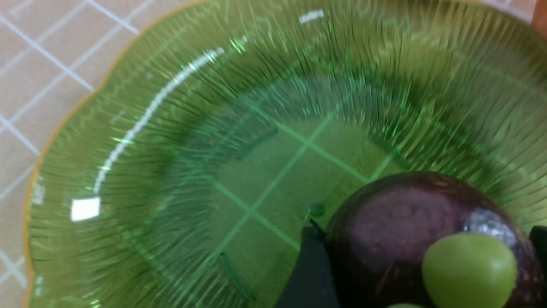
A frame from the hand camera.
### Tell me which of point 2,81 and the mangosteen at pixel 397,231 sits nearer to the lens.
the mangosteen at pixel 397,231

### Work out how far the mangosteen at pixel 397,231 is from point 486,118. Report lengths in mm.
roughly 134 millimetres

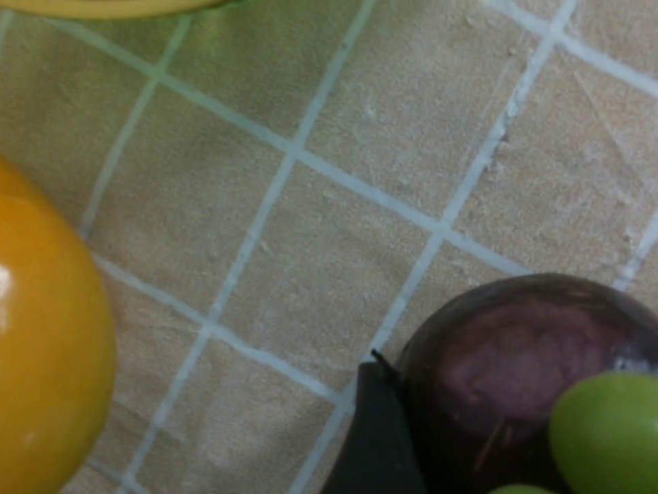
### Tell me which of point 96,280 and the dark purple mangosteen at pixel 530,343 sits nearer to the lens.
the dark purple mangosteen at pixel 530,343

### Work out how far point 226,260 is from the dark purple mangosteen at pixel 530,343. Report lengths in mm.
roughly 78 millimetres

